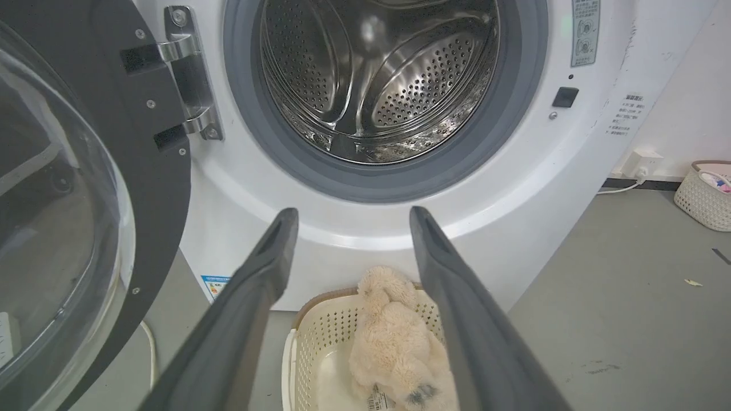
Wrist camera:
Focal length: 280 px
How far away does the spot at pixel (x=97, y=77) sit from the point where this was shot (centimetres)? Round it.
The depth is 20 centimetres.
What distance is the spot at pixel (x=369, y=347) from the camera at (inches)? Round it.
About 15 inches from the camera.
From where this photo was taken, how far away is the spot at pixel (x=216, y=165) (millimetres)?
Its depth is about 365 millimetres.
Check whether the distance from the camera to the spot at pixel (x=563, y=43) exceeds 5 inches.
yes
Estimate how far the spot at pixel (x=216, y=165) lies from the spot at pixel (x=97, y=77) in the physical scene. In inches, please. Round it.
approx 7 inches
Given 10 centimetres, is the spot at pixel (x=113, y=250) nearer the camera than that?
no
